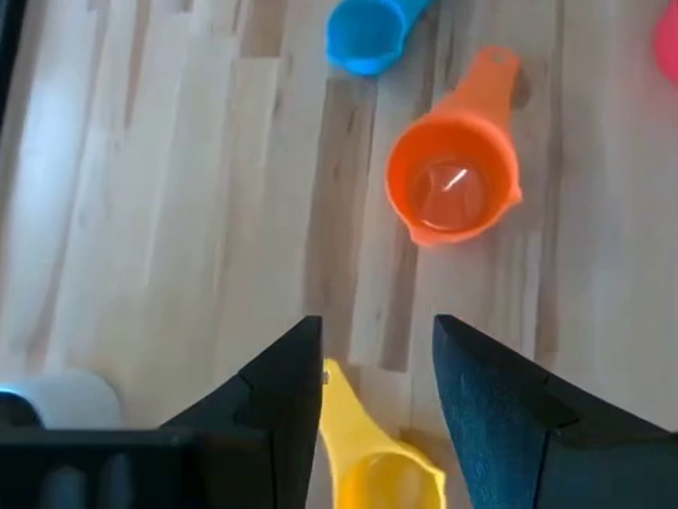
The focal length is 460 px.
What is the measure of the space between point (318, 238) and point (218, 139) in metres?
0.13

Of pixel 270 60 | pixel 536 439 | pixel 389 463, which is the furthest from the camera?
pixel 270 60

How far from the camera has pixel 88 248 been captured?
1.337 feet

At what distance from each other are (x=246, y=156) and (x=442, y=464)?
0.29 meters

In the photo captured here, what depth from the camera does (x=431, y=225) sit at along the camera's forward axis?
349mm

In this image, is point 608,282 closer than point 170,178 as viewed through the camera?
Yes

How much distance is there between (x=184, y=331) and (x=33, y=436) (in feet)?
1.19

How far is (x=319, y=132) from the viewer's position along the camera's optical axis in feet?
1.25

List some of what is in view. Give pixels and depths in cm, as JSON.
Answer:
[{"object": "yellow cup", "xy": [367, 460], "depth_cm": 30.7}]

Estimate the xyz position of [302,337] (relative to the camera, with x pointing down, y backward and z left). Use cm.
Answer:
(1.7, -9.2, 0.7)

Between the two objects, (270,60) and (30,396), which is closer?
(30,396)

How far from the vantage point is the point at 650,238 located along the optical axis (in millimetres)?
320

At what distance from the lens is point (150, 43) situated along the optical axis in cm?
42.5

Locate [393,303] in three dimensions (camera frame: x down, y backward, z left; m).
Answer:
(0.037, -0.349, -0.041)

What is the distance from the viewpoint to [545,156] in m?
0.34

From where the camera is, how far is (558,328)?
1.062 feet

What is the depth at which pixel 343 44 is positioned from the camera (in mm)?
354
